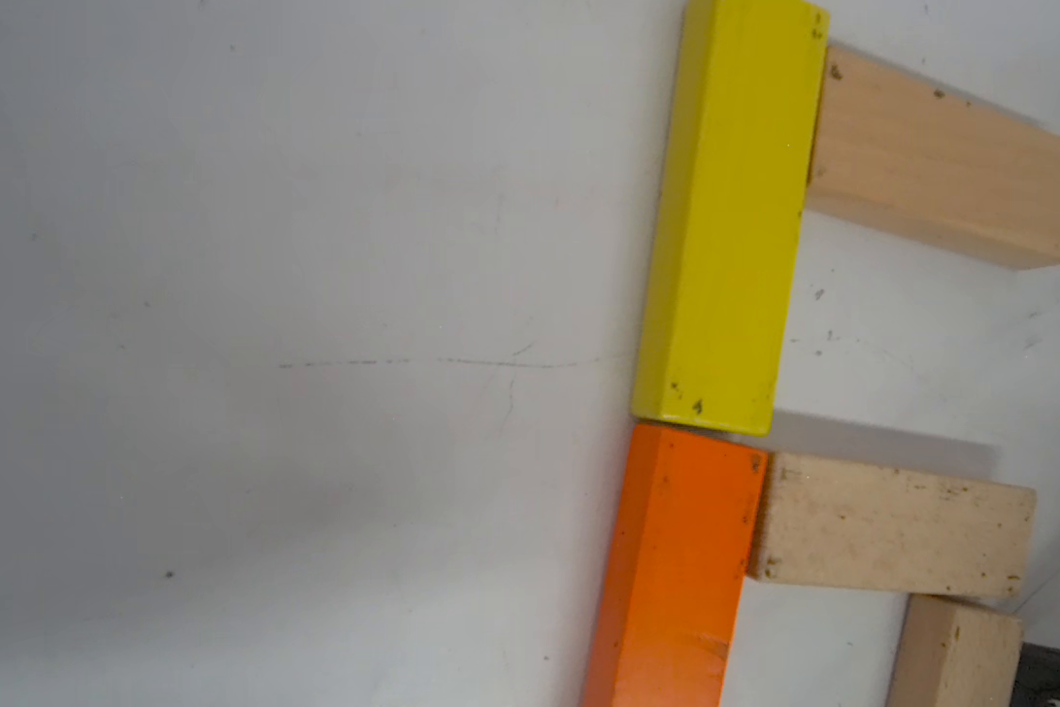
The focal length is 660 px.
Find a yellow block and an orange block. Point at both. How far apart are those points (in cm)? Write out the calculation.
Yellow block: pixel (750, 61), depth: about 13.7 cm
Orange block: pixel (692, 479), depth: about 14.2 cm
Offset across the image: about 8.3 cm
Depth offset = 14.2 - 13.7 = 0.5 cm
Total distance = sqrt(offset across the image^2 + depth offset^2) = sqrt(8.3^2 + 0.5^2) = 8.3 cm
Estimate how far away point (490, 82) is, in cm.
13.4
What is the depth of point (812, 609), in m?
0.173
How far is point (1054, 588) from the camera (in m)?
0.202
